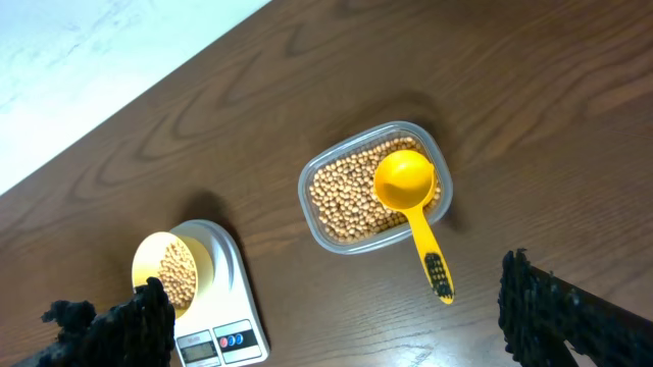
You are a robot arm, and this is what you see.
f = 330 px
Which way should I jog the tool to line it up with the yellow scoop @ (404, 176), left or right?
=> That's right.
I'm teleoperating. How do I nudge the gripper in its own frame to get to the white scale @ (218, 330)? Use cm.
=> The TCP reaches the white scale @ (218, 330) after a tool-frame translation of 15.2 cm to the left, 32.1 cm down and 27.0 cm forward.
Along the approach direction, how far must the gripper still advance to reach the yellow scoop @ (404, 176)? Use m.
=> About 0.261 m along the axis.
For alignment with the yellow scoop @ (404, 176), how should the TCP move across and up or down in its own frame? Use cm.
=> Move the gripper 8.7 cm to the right and 7.4 cm down.
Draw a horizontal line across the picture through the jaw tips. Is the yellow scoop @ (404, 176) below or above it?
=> In the picture, the yellow scoop @ (404, 176) is above the jaw tips.
